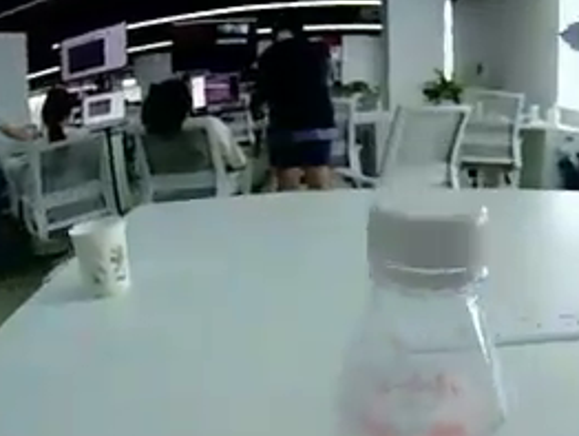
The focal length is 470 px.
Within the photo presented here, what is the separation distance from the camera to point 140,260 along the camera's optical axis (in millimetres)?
638

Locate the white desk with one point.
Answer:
(166,434)

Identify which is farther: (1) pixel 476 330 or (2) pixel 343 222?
(2) pixel 343 222

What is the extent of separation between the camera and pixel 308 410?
0.302 metres

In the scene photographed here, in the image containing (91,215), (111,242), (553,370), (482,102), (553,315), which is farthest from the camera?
(482,102)

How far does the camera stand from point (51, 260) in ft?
10.068

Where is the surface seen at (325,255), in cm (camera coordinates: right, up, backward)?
(4.7, -4.8, -59.5)

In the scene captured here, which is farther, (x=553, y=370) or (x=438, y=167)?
(x=438, y=167)

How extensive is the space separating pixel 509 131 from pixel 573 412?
10.212 feet

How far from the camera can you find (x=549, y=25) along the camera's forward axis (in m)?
3.864

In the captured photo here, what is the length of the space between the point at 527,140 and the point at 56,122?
304.5 centimetres

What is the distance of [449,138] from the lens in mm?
2080

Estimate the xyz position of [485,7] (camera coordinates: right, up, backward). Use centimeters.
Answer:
(241.4, 288.4, -533.9)

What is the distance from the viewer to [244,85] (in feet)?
10.733

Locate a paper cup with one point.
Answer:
(104, 255)

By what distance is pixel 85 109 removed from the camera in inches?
124.00

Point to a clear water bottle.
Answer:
[416, 414]

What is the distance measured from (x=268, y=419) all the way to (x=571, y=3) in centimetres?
462.2

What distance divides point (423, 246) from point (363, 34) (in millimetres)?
5953

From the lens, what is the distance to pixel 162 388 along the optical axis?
0.341 metres
